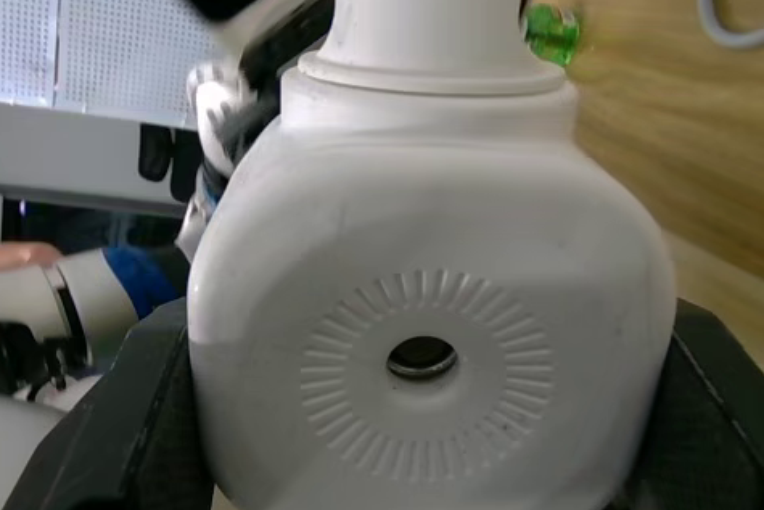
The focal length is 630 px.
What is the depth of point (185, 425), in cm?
7.5
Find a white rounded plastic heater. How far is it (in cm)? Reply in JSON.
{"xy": [433, 295], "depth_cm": 7.1}
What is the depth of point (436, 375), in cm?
7.9
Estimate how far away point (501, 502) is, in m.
0.082
